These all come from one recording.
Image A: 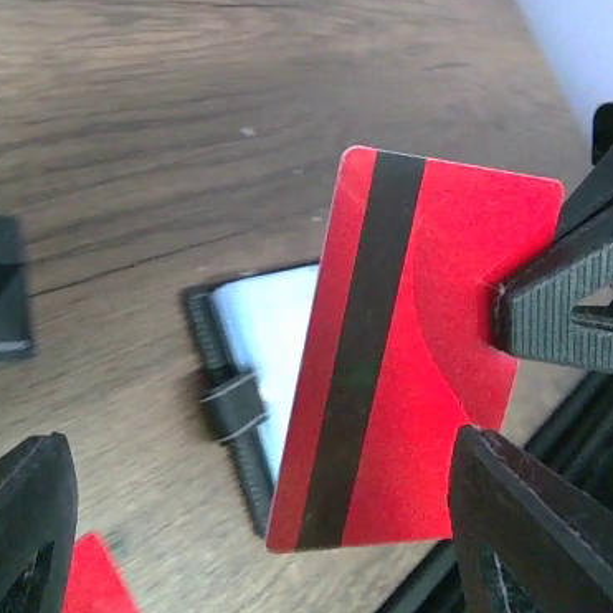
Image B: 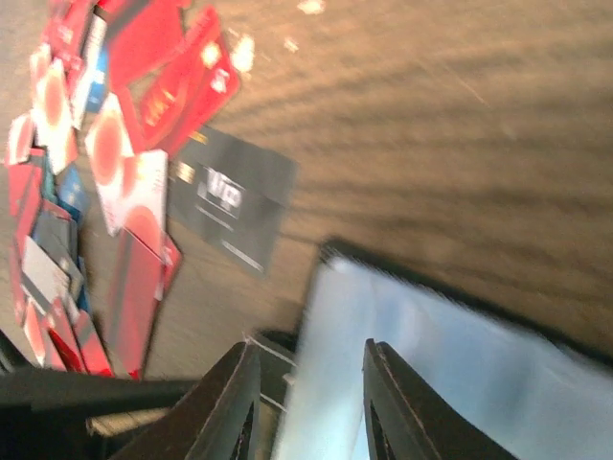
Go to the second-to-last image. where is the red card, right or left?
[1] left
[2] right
2
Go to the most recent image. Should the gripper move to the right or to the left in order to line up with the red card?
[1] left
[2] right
1
